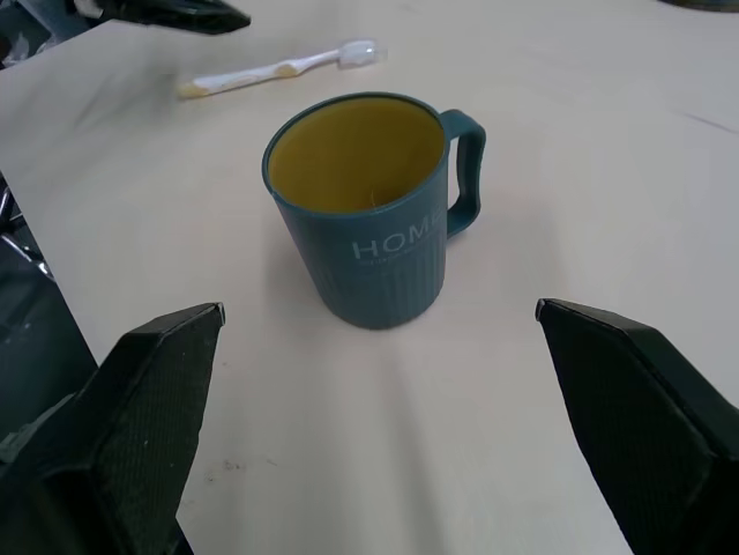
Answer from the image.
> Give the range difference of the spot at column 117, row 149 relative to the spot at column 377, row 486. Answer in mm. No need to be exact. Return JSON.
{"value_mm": 179}
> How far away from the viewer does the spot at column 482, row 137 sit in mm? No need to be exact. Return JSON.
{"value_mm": 214}
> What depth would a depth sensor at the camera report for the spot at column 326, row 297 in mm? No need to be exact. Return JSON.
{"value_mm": 235}
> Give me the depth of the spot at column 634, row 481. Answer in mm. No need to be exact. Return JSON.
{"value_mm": 69}
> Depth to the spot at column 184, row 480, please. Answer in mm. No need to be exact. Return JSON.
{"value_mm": 78}
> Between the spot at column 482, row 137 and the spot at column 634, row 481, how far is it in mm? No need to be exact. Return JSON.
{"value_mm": 175}
